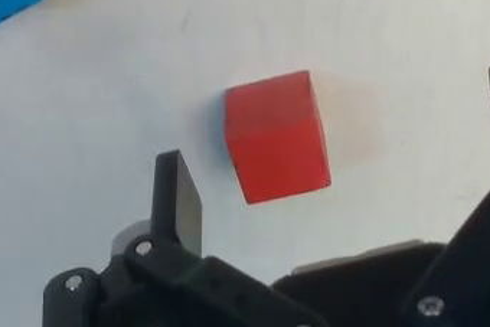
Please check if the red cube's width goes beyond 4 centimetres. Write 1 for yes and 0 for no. 1
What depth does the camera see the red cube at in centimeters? 46.5 centimetres
